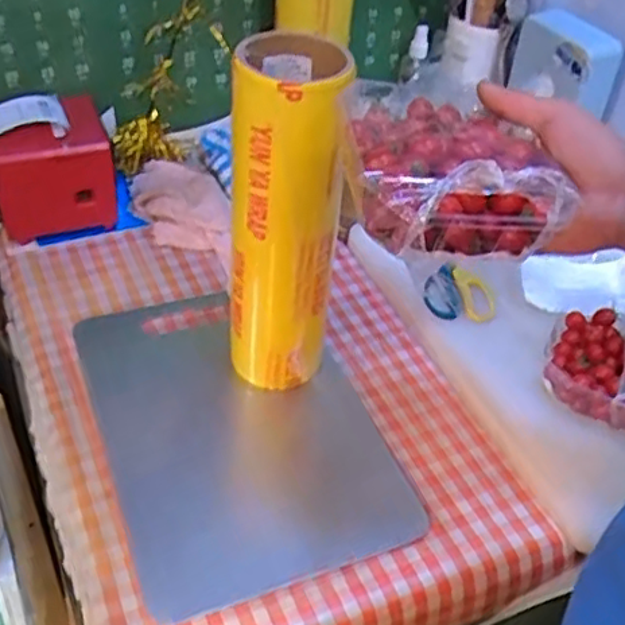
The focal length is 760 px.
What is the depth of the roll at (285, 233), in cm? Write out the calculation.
Endpoints: (294, 31), (289, 388)
Physical size ≈ 31.1 cm
Apparent size = √((294 - 289)² + (388 - 31)²) = 357 px
Distance = focal length × physical size / apparent size = 760 × 31.1 / 357 = 66.2 cm
